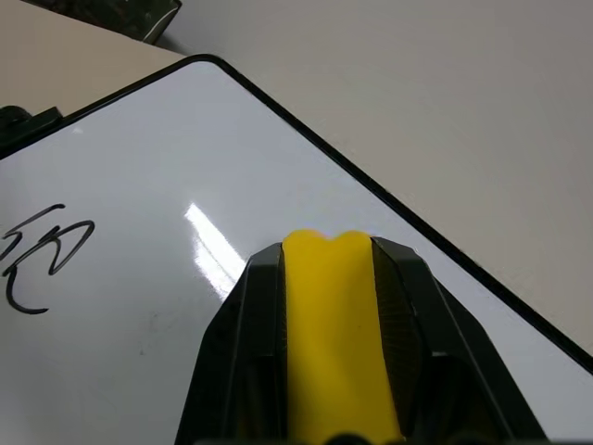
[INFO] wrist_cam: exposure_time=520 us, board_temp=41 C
[request] Is the eraser @ (335, 335) at a shallower depth than point (442, 320)? Reply YES or NO.
[reply] NO
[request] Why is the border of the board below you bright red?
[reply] It isn't red; the border is black.
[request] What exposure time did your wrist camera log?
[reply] The logged exposure time was 520 us.
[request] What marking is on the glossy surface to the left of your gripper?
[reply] There are loose, curving handwritten strokes in black.
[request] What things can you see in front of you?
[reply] I can see a yellow object between black gripper jaws, a white board with a black edge and some handwriting, and a dark object in the top left corner.
